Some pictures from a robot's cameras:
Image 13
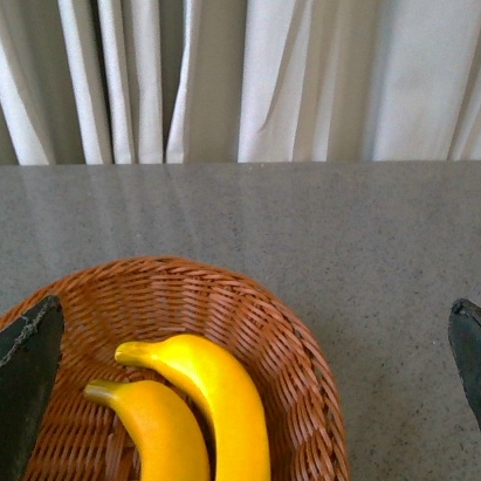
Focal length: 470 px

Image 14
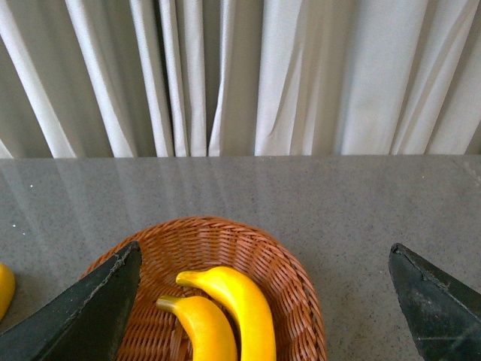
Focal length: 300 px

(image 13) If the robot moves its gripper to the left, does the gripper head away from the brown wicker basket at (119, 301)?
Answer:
No.
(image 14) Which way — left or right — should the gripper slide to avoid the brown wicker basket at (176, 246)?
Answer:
Right.
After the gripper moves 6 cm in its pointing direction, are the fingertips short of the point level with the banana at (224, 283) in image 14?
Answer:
Yes.
